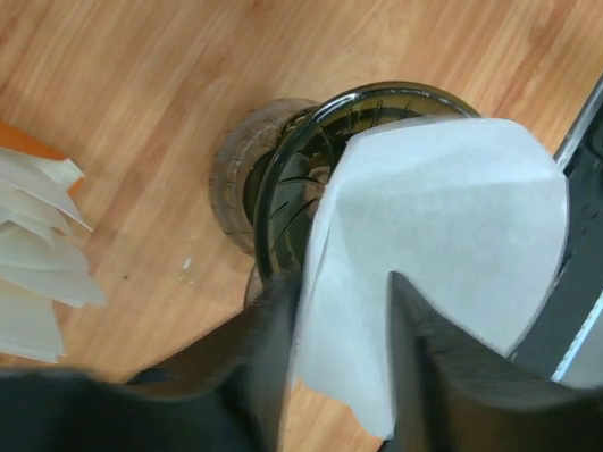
What depth does the camera see the surface at (x=591, y=32) at (millimetres)? Format: JSON
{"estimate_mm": 380}
quick check: the surface at (x=329, y=346) or the surface at (x=81, y=183) closer to cam? Format: JSON
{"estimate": "surface at (x=329, y=346)"}
Quick one: depth of the surface at (x=11, y=172) (millimetres)? Format: JSON
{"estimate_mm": 234}
what is distance of the surface at (x=94, y=366) to the camera
Report lengths in millimetres. Format: JSON
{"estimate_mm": 334}
If you measured straight from the surface at (x=350, y=42) to the surface at (x=329, y=346) with a ruler, what would you get (millimetres)? Format: JSON
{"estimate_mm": 241}
